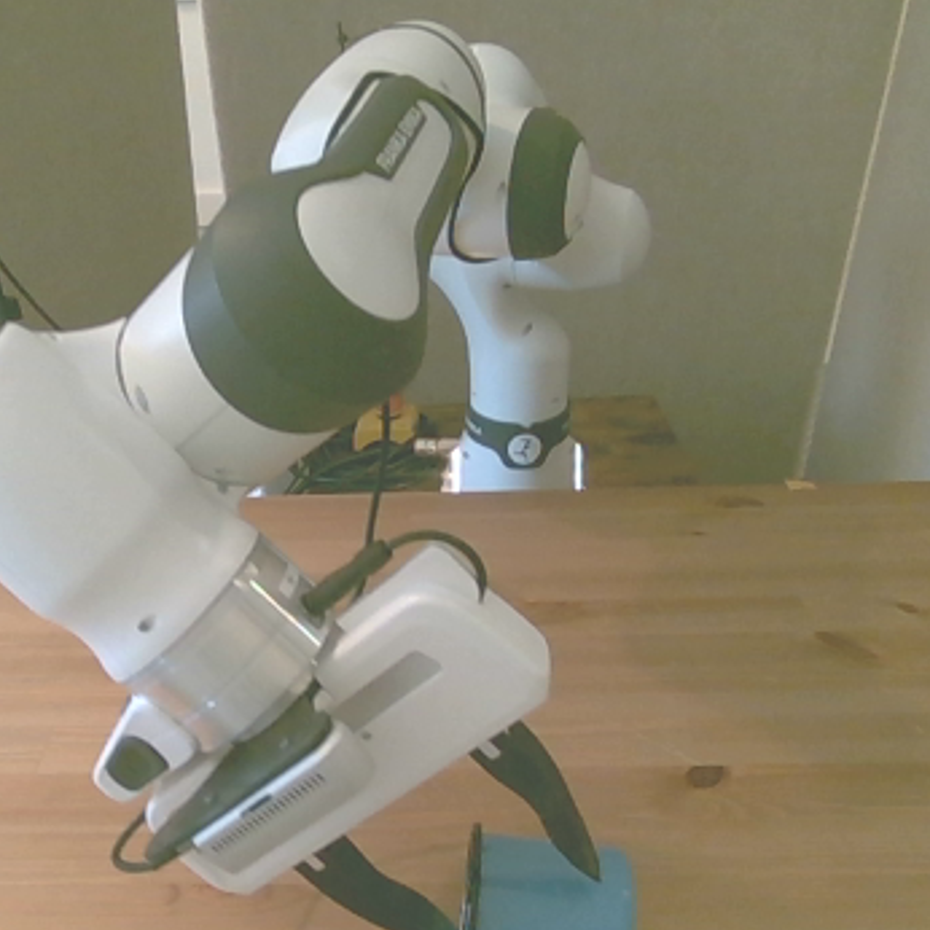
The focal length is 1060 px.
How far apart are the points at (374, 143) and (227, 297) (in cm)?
13.6
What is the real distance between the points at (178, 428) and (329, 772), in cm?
16.0
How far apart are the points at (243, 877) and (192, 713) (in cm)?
11.6
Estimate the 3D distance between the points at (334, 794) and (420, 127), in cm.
33.2
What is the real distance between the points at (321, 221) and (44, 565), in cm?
16.4
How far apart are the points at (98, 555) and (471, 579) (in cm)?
14.5
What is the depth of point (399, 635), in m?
0.423
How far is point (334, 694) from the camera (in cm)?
44.1
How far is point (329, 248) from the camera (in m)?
0.392
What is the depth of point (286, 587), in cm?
43.0
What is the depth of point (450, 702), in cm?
43.6
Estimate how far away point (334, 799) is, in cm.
46.9
